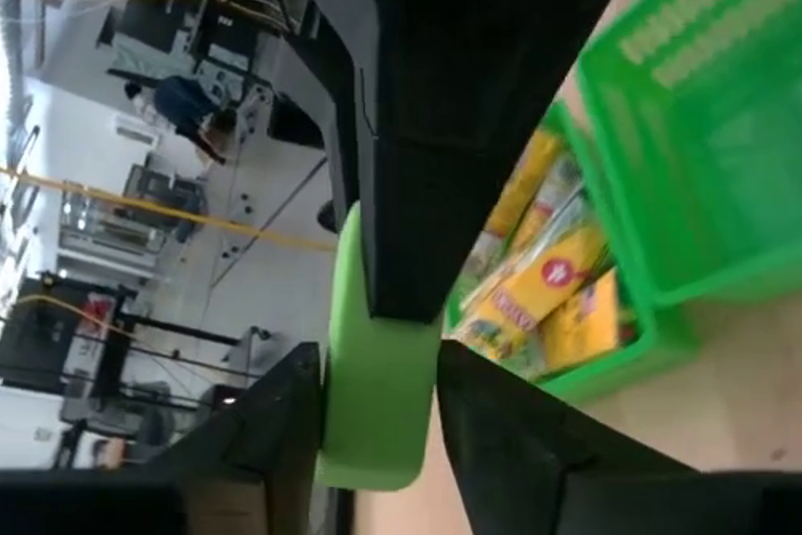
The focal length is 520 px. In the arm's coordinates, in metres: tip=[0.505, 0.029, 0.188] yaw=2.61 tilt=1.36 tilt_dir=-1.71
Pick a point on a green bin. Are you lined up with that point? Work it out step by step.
Green bin: pixel (708, 69)
Spot straight below the gripper: (373, 358)
Gap right in the picture ≈ 0.067 m
Gap up in the picture ≈ 0.191 m
Picture right, in the arm's axes = (cos(yaw), sin(yaw)) = (cos(2.61), sin(2.61)) = (-0.862, 0.507)
Picture up, in the arm's axes = (-sin(yaw), cos(yaw)) = (-0.507, -0.862)
Move = gap right × picture right + gap up × picture up = 0.067 × (-0.862, 0.507) + 0.191 × (-0.507, -0.862) = (-0.155, -0.131) m
Goal = tip + move = (0.505, 0.029) + (-0.155, -0.131) = (0.350, -0.102) m
Length of the move = √((-0.155)² + (-0.131)²) = 0.203 m
Lined up (within 0.02 m)? 0.203 ≥ 0.02, so no
